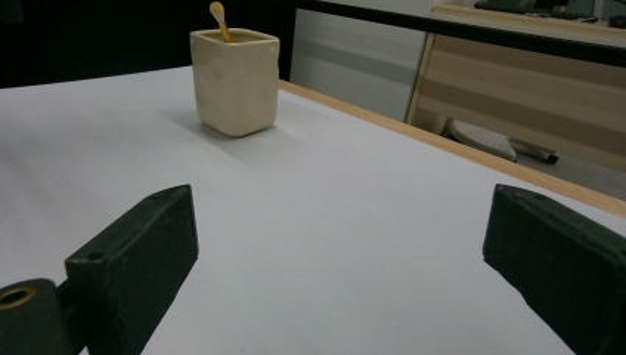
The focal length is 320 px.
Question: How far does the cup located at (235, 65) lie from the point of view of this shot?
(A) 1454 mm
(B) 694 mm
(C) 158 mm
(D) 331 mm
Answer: D

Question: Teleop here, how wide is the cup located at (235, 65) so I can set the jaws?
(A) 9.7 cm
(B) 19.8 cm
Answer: A

